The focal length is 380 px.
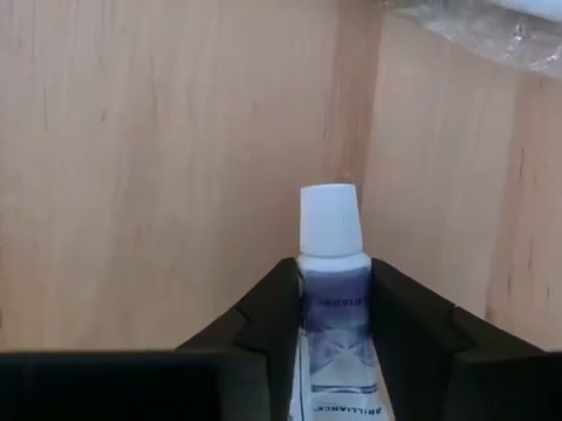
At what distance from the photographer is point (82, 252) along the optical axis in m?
0.12

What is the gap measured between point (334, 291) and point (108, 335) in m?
0.07

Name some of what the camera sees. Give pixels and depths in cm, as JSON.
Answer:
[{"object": "wrapped toothbrush", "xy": [555, 28], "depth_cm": 11.7}, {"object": "white cap", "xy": [329, 222], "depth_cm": 9.8}]

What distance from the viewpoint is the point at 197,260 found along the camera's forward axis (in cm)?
12.0

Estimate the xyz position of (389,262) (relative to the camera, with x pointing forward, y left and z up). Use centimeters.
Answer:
(12.1, -3.5, -1.7)

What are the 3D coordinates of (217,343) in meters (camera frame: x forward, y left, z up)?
(0.062, 0.010, -0.022)

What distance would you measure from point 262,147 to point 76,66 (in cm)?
6.0

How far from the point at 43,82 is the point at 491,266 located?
0.15 m

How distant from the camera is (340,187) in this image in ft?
0.33

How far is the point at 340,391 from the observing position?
0.10 meters

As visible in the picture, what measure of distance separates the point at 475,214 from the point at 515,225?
0.01 metres

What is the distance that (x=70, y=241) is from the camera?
118 millimetres

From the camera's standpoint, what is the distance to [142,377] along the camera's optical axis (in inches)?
1.40

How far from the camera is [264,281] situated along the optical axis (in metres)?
0.09

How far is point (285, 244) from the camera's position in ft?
0.39
